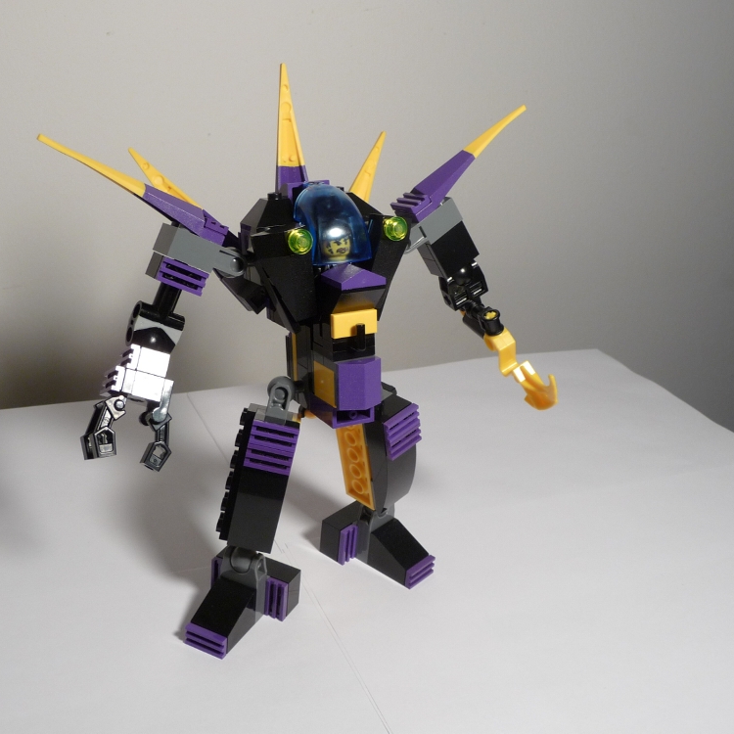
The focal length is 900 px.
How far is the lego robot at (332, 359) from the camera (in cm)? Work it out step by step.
Edge pixels: (284, 64), (280, 621)
True size ~ 20.7 cm
Apparent size = sqrt((284 - 280)**2 + (621 - 64)**2) = 557 px
Distance from the camera = focal length * true size / apparent size = 900 * 20.7 / 557 = 33.4 cm
